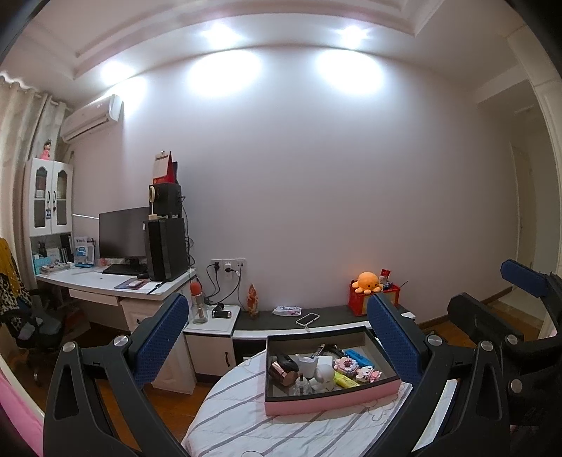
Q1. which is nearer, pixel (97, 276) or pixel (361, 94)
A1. Pixel (97, 276).

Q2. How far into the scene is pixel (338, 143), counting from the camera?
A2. 1.43 metres.

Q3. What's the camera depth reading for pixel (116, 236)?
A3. 1.29 metres.

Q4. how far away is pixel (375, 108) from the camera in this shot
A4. 1.40 metres.

